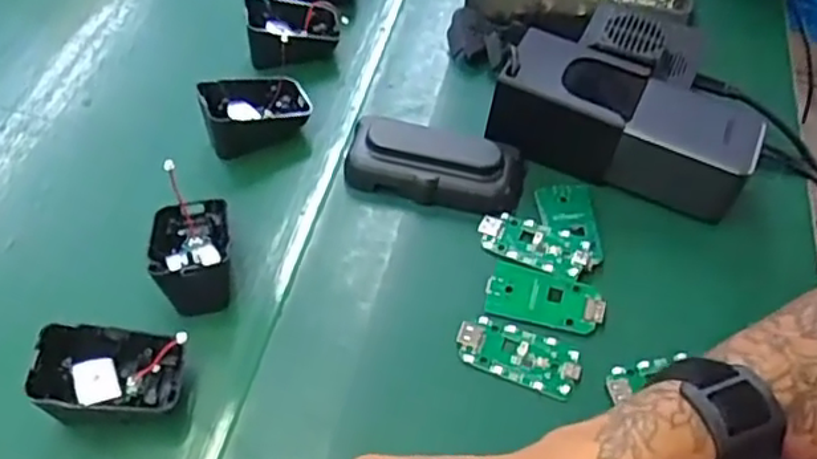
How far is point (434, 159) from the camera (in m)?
0.450
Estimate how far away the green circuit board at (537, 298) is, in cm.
41.5
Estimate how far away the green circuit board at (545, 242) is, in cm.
43.8
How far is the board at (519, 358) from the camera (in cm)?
39.5
